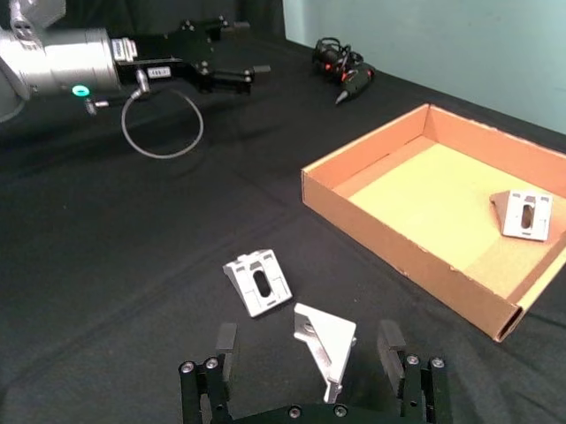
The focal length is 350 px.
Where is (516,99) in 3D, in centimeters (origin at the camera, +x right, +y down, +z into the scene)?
(47.5, -23.1, 70.2)

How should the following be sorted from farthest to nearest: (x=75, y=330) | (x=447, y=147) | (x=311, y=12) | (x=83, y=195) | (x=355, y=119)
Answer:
(x=311, y=12) → (x=355, y=119) → (x=447, y=147) → (x=83, y=195) → (x=75, y=330)

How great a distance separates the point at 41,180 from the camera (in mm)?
389

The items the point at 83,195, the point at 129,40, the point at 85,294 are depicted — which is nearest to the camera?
the point at 85,294

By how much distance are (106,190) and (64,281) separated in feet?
0.392

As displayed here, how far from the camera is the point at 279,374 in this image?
227 millimetres

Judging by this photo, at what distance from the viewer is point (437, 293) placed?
0.853 ft

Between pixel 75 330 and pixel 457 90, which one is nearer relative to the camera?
pixel 75 330

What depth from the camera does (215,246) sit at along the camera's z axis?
310 millimetres

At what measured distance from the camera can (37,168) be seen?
0.406 metres

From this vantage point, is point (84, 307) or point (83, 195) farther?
point (83, 195)

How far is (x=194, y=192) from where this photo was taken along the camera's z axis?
368 millimetres

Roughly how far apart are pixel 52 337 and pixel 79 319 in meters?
0.020

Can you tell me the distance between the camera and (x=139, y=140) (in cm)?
44.4

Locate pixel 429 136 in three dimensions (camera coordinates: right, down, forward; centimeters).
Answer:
(18.1, -9.4, 42.7)

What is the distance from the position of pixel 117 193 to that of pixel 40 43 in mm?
148

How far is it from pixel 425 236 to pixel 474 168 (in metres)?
0.132

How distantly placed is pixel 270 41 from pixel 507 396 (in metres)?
0.718

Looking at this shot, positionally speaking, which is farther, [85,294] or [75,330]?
[85,294]

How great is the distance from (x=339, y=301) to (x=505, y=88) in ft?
2.257

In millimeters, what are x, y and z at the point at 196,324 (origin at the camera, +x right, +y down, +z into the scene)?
(-63, 82, 255)

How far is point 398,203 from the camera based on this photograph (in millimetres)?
341

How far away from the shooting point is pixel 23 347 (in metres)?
0.246
